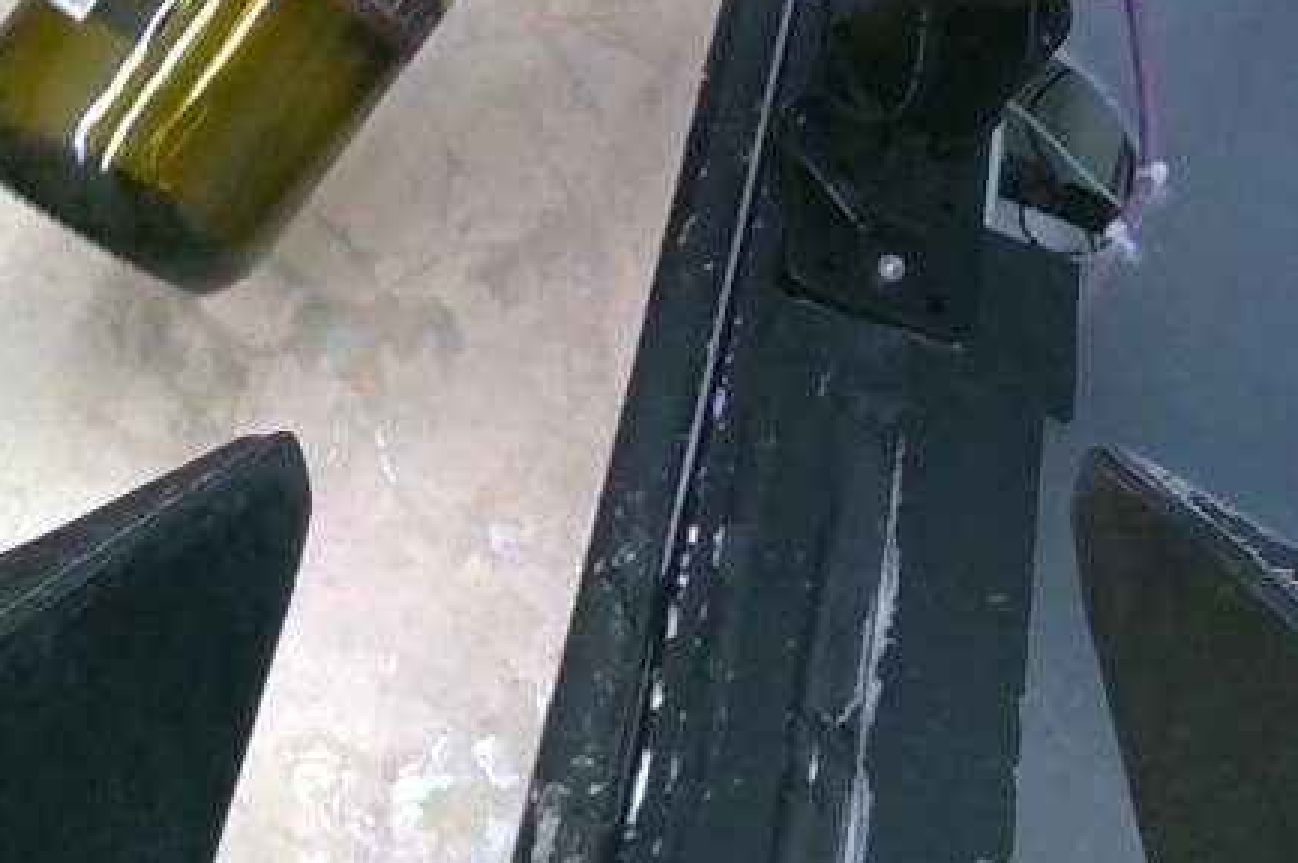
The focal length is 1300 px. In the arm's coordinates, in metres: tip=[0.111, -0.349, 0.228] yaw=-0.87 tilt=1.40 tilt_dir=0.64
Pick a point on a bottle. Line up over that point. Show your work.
Bottle: pixel (199, 49)
Going straight down, the gripper lands at: (426, 777)
Offset right in the image ≈ -0.079 m
Offset up in the image ≈ 0.115 m
Image right, in the arm's axes = (cos(yaw), sin(yaw)) = (cos(-0.87), sin(-0.87)) = (0.645, -0.764)
Image up, in the arm's axes = (-sin(yaw), cos(yaw)) = (0.764, 0.645)
Move = offset right × image right + offset up × image up = -0.079 × (0.645, -0.764) + 0.115 × (0.764, 0.645) = (0.037, 0.135) m
New position = tip + move = (0.111, -0.349) + (0.037, 0.135) = (0.148, -0.214) m
Length of the move = √(0.037² + 0.135²) = 0.140 m
Lined up to begin with (within 0.02 m)? 0.140 ≥ 0.02, so no
